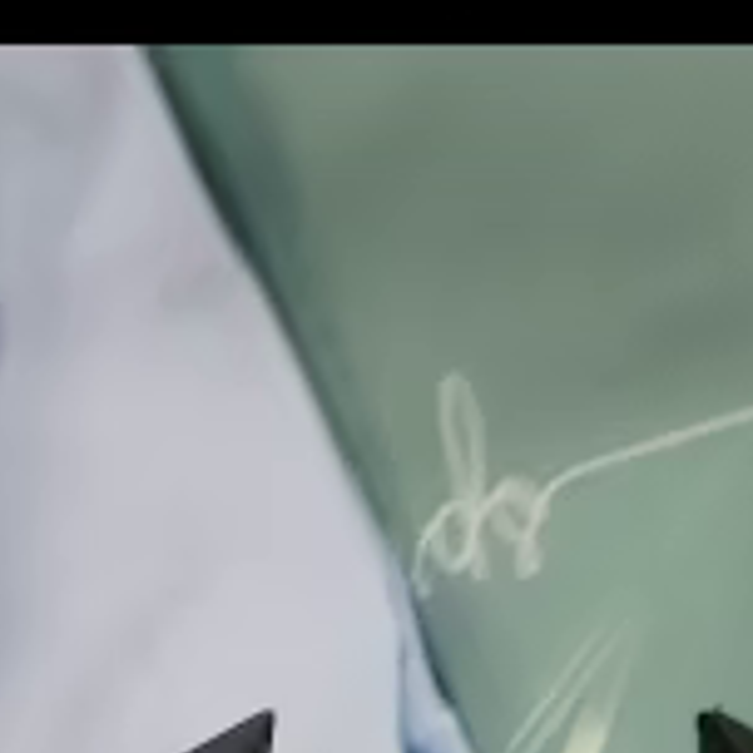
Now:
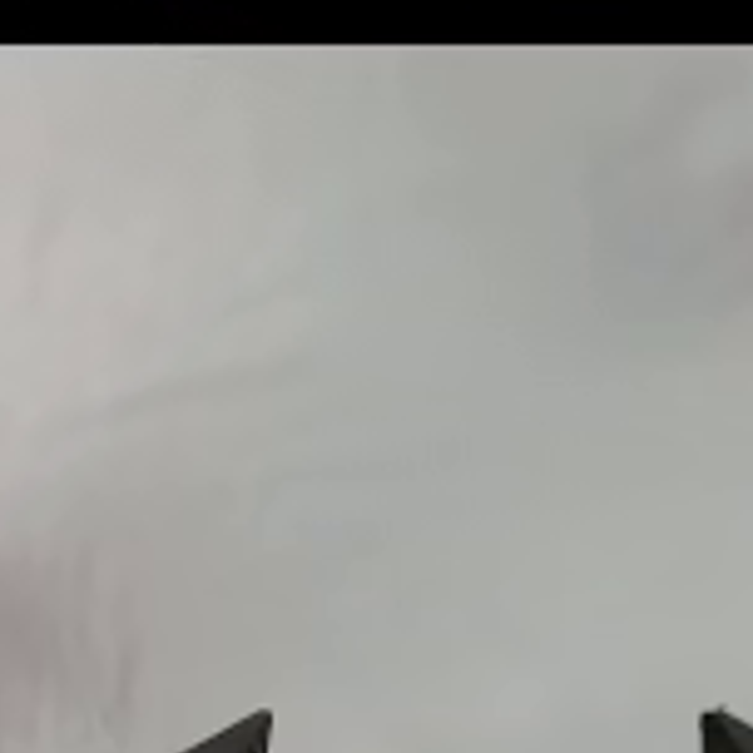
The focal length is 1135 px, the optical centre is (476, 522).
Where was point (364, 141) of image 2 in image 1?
out of view
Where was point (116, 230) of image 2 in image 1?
out of view
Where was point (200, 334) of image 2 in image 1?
out of view
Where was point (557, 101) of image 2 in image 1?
out of view
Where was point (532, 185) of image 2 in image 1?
out of view
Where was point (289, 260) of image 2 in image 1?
out of view
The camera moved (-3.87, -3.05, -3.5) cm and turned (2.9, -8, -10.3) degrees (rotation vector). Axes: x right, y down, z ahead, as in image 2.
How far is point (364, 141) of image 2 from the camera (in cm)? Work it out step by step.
In image 1: out of view, so can't triangulate
Depth ≈ 30.6 cm
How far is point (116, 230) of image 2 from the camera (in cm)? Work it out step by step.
In image 1: out of view, so can't triangulate
Depth ≈ 37.8 cm
